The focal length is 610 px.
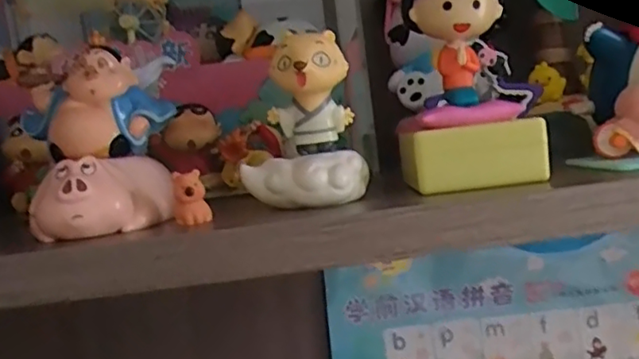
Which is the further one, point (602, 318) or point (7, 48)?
point (602, 318)

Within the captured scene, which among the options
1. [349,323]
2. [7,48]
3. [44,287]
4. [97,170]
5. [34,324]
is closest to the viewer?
[44,287]

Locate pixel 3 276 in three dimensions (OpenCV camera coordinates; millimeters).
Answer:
(-107, 33, 206)

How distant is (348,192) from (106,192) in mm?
92

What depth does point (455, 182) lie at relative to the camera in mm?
237

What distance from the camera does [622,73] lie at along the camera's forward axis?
320 mm

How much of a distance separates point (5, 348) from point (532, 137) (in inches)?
15.57

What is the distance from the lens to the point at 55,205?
0.221m

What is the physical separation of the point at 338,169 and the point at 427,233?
1.70 inches

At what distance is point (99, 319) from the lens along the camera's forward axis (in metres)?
0.492

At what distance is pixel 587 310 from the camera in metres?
0.498

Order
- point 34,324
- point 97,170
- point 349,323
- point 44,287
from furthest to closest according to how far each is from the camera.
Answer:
1. point 349,323
2. point 34,324
3. point 97,170
4. point 44,287

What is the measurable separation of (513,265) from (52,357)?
1.237ft

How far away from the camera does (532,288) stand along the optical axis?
19.51 inches

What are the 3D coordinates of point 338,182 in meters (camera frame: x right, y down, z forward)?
(0.007, 0.001, 0.232)

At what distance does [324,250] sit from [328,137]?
54 mm

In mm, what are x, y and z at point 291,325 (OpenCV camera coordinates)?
(-23, 117, 487)

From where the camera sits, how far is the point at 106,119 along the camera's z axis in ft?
0.828

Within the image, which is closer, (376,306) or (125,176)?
(125,176)

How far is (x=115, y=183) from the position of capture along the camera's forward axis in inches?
9.27

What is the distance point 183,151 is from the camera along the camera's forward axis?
0.372m

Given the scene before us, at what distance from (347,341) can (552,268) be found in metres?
0.177
